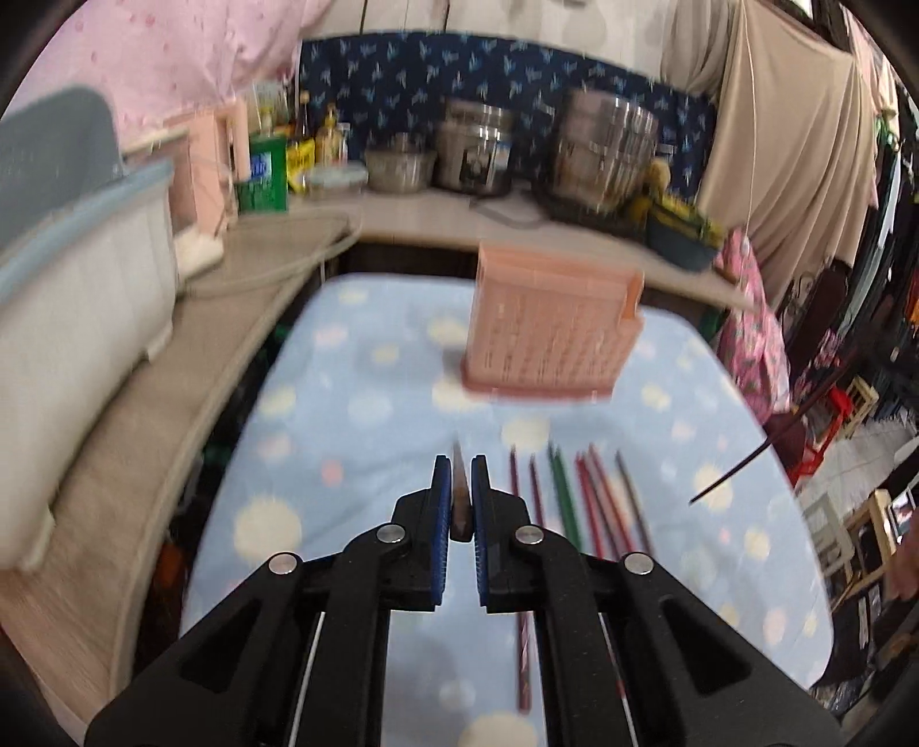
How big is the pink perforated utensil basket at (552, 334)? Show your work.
Physical size ≈ 15.8 cm
Opposite edges: (544, 398), (565, 254)
Size in pixels = √((565 - 544)² + (398 - 254)²) = 146 px
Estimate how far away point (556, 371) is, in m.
0.368
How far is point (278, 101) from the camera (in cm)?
75.8
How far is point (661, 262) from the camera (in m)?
0.776
